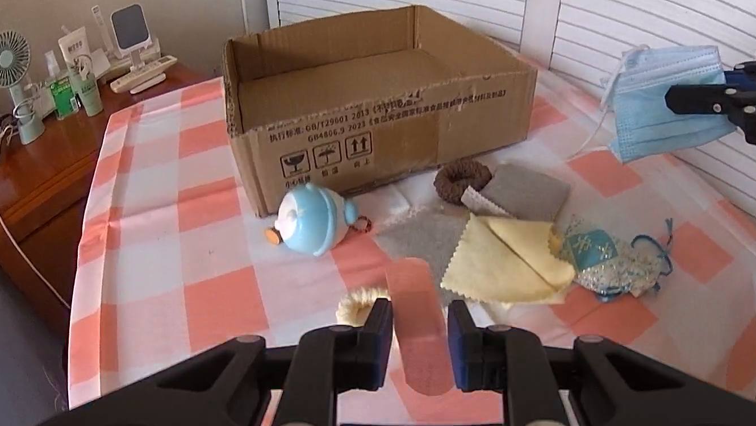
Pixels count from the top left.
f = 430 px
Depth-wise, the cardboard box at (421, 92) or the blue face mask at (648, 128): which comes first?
The blue face mask

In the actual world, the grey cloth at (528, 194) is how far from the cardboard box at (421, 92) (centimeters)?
10.9 cm

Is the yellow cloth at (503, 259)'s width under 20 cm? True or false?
True

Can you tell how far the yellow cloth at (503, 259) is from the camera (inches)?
10.2 in

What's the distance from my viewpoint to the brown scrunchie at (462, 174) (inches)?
13.7 in

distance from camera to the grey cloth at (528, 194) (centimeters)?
31.0 cm

